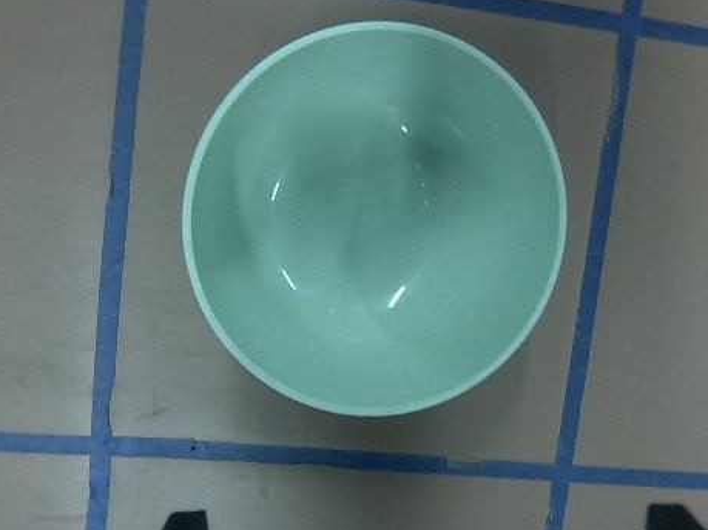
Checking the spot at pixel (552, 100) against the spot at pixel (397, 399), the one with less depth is the spot at pixel (397, 399).
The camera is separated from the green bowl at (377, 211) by 0.346m.
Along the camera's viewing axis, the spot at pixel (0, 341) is 0.347m out.
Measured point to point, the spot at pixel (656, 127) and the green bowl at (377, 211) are 0.154m apart.
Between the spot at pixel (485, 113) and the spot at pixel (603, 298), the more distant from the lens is the spot at pixel (603, 298).
